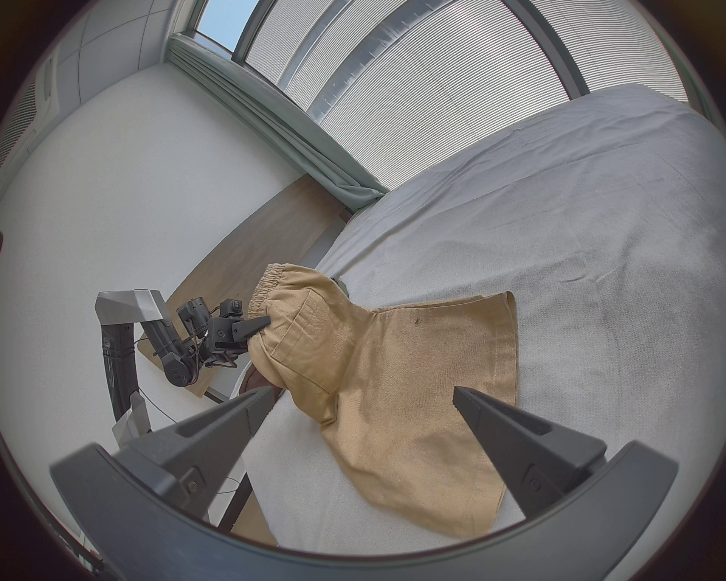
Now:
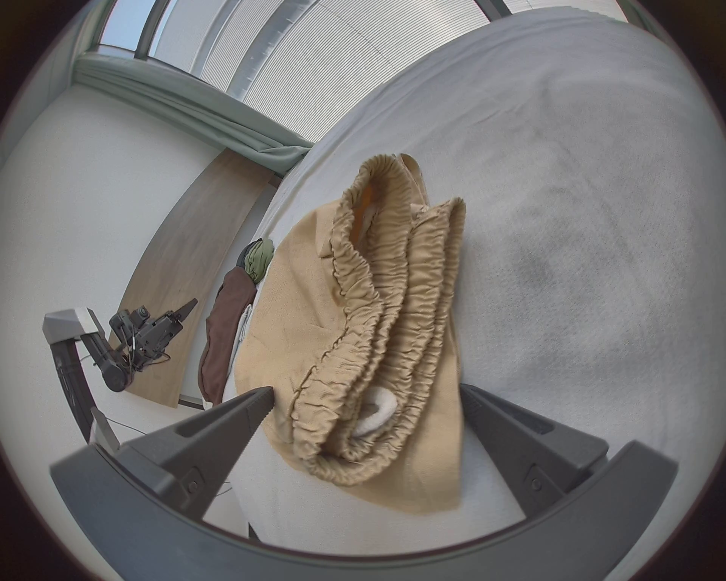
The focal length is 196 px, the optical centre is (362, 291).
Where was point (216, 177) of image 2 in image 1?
[293, 199]
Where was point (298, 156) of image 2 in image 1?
[372, 198]
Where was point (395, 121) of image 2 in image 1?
[490, 225]
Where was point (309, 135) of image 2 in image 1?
[385, 181]
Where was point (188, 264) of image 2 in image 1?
[251, 273]
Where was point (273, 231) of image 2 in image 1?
[346, 274]
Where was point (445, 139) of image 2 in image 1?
[538, 284]
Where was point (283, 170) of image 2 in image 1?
[355, 208]
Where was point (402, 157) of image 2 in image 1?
[505, 293]
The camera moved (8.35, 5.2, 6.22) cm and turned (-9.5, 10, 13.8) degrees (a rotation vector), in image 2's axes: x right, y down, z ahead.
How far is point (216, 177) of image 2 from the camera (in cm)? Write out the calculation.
In image 1: (293, 199)
Lens distortion: too large to triangulate
Estimated depth ≈ 90.4 cm
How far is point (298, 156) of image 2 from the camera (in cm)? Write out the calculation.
In image 1: (372, 198)
Lens distortion: too large to triangulate
Estimated depth ≈ 101.4 cm
